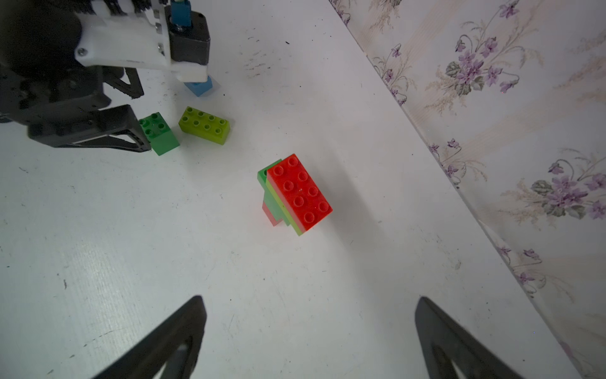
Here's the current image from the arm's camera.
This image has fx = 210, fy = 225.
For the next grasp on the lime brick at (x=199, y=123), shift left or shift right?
For the lime brick at (x=199, y=123), it's left.

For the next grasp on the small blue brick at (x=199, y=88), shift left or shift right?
For the small blue brick at (x=199, y=88), it's left.

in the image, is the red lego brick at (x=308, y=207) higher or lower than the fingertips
In the image, the red lego brick at (x=308, y=207) appears higher than the fingertips.

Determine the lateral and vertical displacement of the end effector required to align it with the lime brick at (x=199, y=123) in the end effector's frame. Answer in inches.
You'd move 6.3 inches left and 1.1 inches up.

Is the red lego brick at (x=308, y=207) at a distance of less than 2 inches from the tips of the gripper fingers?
nope

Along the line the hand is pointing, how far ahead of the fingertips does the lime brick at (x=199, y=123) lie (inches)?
About 10.2 inches, forward only.

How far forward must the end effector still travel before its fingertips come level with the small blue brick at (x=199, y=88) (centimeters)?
That'd be 31.1 centimeters.

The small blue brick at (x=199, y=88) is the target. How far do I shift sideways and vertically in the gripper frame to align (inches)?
Move 6.9 inches left and 2.7 inches up.

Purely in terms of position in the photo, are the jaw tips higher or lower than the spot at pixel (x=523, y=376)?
The jaw tips are higher in the photo.

